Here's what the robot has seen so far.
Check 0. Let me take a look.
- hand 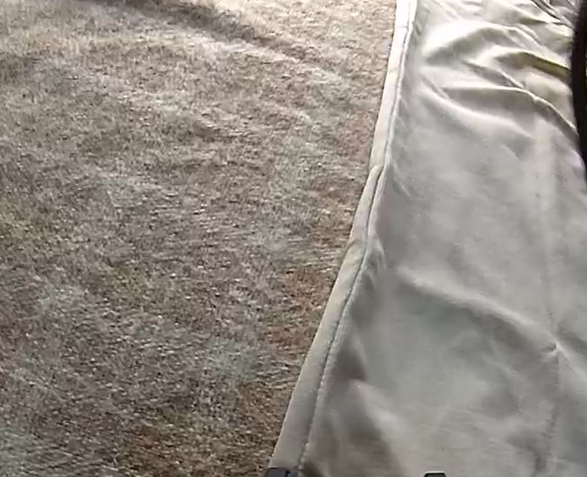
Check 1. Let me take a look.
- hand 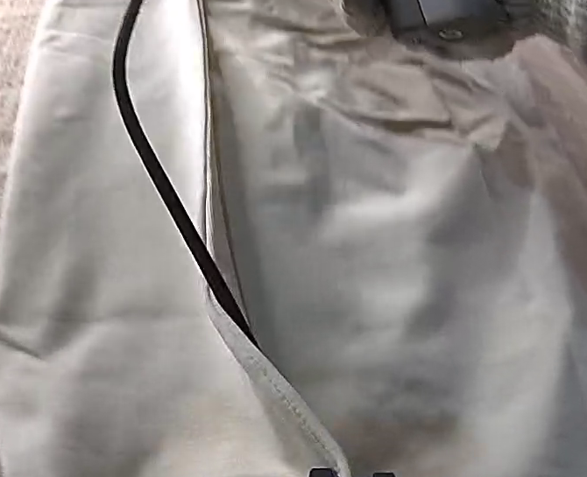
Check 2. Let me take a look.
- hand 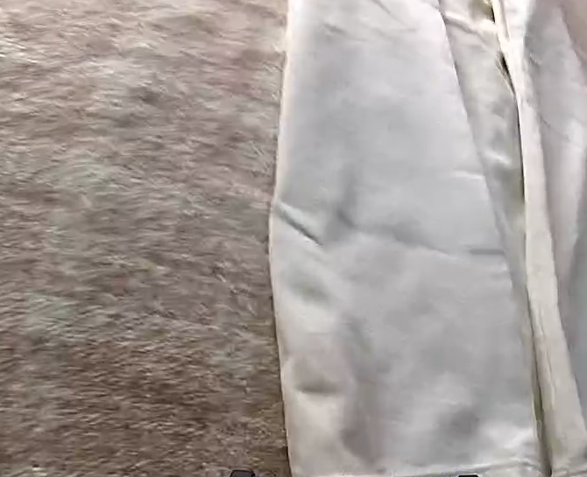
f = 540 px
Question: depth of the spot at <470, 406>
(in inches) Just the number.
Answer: 6

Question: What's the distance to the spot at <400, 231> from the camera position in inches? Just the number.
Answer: 7

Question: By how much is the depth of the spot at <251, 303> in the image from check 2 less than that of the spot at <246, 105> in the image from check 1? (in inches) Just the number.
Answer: 3

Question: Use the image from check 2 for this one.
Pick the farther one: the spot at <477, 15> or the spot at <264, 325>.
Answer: spot at <477, 15>

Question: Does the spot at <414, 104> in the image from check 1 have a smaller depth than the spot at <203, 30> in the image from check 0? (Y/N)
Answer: N.

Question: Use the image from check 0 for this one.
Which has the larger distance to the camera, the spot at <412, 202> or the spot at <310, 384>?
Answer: spot at <412, 202>

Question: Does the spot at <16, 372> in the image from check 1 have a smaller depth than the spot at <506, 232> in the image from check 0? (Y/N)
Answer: Y.

